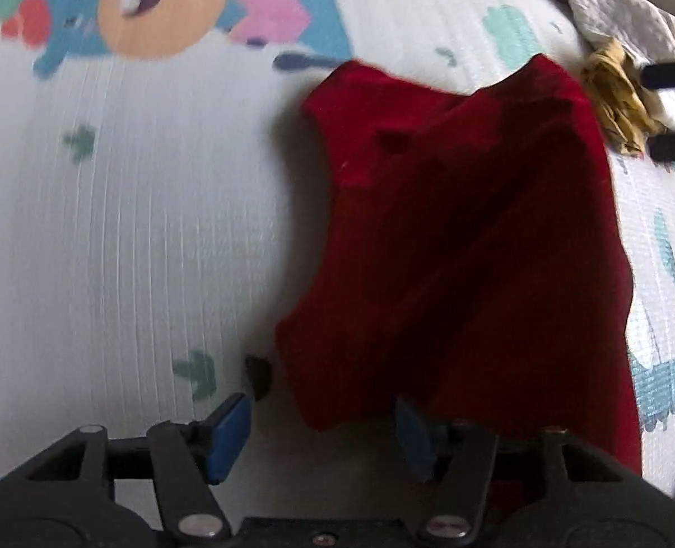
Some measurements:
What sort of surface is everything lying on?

A pale mat with colorful cartoon prints

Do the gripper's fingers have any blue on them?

Yes, the gripper's finger tips have blue on them.

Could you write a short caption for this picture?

A robot gripper hovers over a red piece of clothing laid on a pale, cartoon-patterned surface.

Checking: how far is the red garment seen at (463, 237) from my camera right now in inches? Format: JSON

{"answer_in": 8.7}

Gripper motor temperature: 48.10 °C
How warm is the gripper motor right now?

48.10 °C

